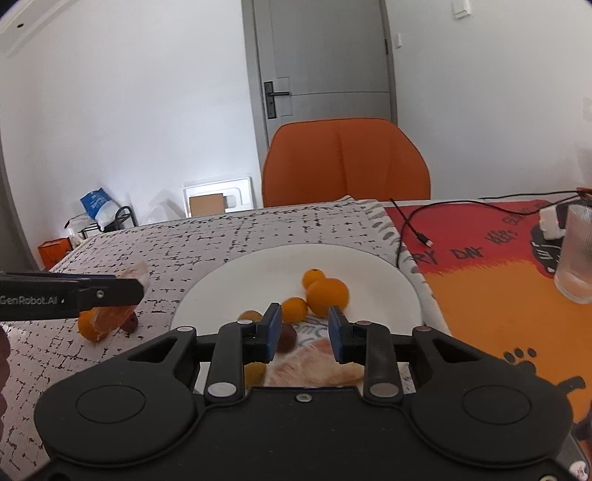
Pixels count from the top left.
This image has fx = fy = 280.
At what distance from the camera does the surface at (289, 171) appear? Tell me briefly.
2.3 feet or so.

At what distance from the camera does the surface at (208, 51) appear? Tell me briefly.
4.4 feet or so.

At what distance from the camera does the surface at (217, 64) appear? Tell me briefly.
4.5 feet or so.

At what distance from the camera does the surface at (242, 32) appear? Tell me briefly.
4.2 feet or so.

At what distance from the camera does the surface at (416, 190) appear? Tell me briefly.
2.4 feet or so.

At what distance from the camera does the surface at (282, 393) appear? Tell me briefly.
0.2 feet or so.

